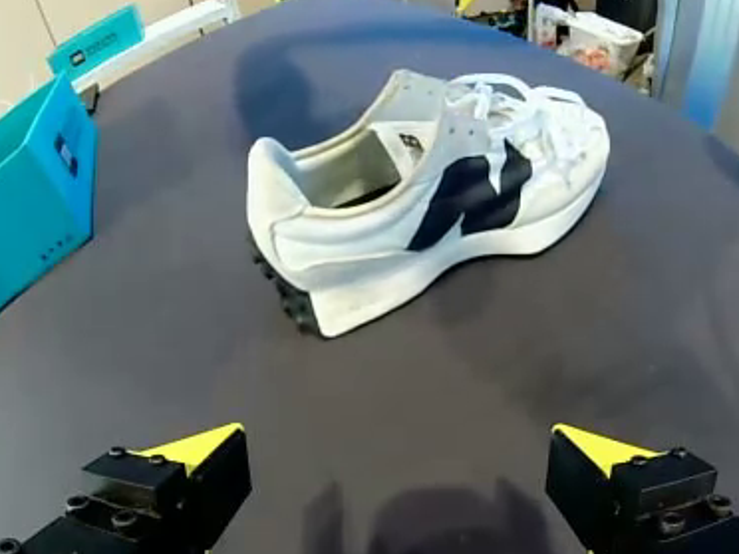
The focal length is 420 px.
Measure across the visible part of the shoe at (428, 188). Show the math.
Actual span ≈ 12.7 cm
Edge pixels: (385, 85), (459, 263)
Apparent span = √((459 − 385)² + (263 − 85)²) = 193 px
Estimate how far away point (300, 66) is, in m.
0.57
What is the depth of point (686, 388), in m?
0.21
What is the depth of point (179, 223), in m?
0.37
